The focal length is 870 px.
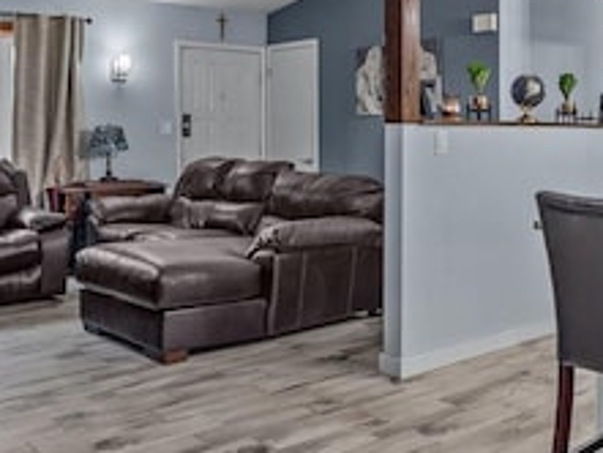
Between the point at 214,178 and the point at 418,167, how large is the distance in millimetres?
2519

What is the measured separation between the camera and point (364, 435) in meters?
3.32

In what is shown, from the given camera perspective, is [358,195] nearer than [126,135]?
Yes

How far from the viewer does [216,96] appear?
8021 mm

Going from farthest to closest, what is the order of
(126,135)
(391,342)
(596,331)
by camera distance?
1. (126,135)
2. (391,342)
3. (596,331)

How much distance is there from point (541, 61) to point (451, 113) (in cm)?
247

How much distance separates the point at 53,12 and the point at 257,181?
99.5 inches

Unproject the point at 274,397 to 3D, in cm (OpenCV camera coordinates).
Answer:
(-10, 70, 378)

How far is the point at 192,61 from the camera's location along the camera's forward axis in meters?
7.83

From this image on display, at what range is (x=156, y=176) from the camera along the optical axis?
7.68 meters

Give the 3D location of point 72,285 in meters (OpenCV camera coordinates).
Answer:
(-1.65, 0.40, 6.59)

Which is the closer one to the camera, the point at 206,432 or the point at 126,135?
the point at 206,432

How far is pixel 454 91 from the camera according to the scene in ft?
22.1

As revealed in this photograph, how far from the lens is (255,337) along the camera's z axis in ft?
15.2

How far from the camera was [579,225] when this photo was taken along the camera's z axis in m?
2.24

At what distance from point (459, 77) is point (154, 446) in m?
4.29

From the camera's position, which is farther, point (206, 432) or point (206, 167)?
point (206, 167)

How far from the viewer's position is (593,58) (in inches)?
268

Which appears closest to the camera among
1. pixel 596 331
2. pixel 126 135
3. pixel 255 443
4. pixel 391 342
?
pixel 596 331

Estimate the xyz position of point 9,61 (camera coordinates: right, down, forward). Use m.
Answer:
(-2.31, -1.33, 7.02)

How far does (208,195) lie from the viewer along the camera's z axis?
6.26 metres

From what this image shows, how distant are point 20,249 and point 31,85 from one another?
5.71 feet

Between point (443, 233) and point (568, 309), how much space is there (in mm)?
1816
